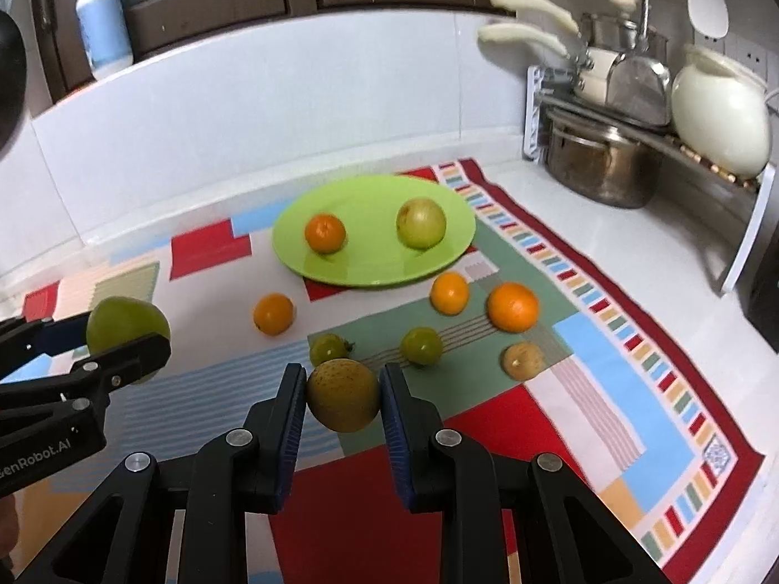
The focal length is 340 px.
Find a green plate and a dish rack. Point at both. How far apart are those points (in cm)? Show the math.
Green plate: pixel (371, 268), depth ≈ 31.8 cm
Dish rack: pixel (617, 120), depth ≈ 29.4 cm
Difference across the image ≈ 37.2 cm
Depth difference = 31.8 − 29.4 = 2.4 cm
Straight-line distance = √(difference across the image² + depth difference²) = √(37.2² + 2.4²) = 37.3 cm
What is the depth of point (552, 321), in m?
0.25
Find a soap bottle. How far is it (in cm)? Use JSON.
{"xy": [103, 30], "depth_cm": 25.3}
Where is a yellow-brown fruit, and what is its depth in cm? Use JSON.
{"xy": [343, 394], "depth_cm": 10.6}
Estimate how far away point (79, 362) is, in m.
0.11
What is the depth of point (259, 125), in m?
0.39
